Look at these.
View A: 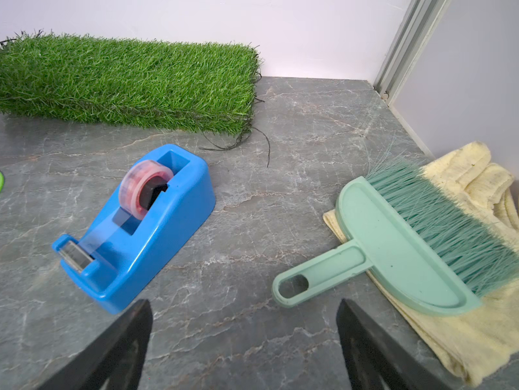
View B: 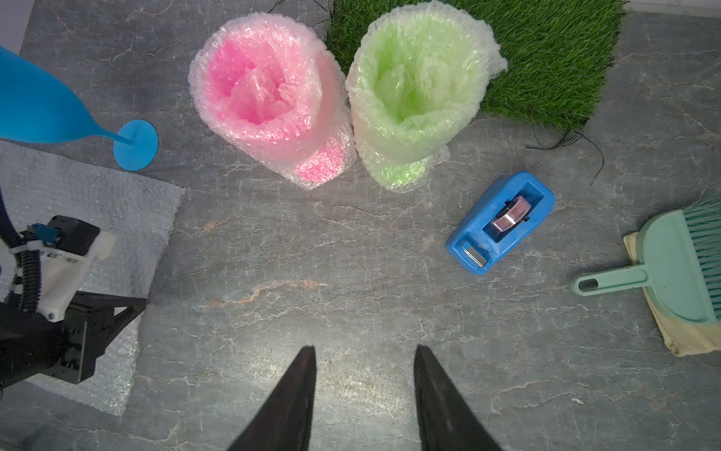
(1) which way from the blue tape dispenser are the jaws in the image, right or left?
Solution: left
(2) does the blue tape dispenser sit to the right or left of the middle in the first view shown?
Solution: left
